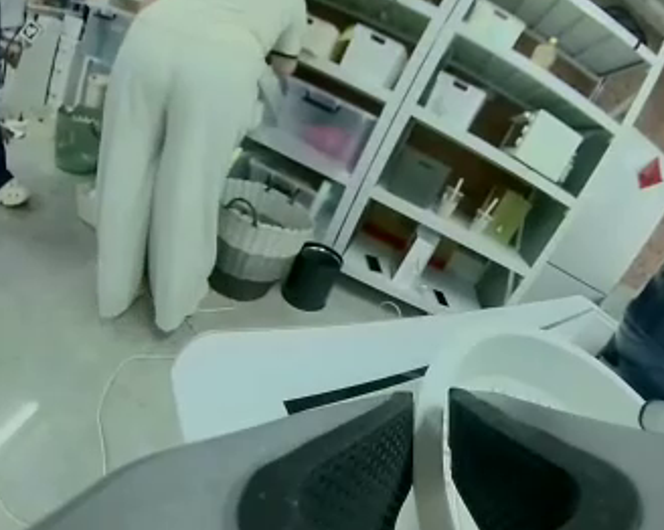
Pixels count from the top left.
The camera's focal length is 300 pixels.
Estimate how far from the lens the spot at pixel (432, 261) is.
192.9cm

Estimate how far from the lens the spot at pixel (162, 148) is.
73.5cm

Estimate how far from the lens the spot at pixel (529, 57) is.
133.6cm

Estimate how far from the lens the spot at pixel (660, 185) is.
93.5cm

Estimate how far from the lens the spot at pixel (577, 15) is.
82.6cm

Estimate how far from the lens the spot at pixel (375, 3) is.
116.4cm

